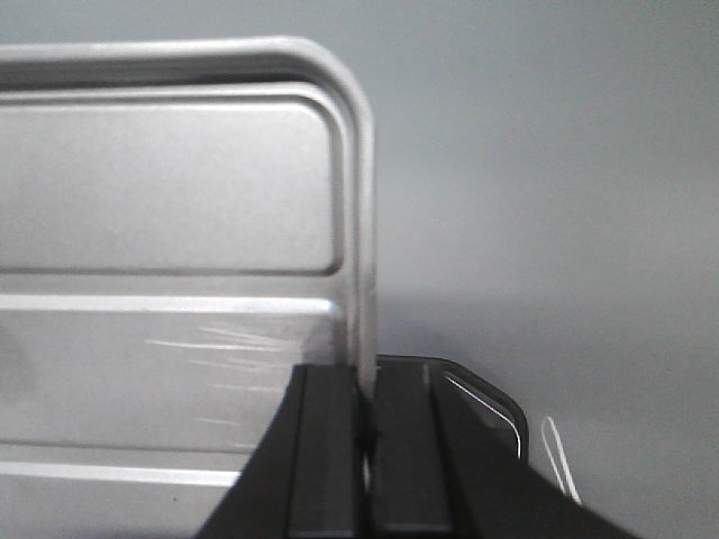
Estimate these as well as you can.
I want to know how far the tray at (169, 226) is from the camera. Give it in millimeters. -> Approximately 126 mm.
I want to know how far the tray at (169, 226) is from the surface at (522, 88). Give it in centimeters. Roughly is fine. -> roughly 91 cm
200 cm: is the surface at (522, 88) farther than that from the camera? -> no
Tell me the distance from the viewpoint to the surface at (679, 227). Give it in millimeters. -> Its depth is about 949 mm.
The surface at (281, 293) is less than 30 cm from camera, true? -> yes
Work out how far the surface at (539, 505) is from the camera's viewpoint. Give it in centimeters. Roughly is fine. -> Roughly 7 cm from the viewpoint.
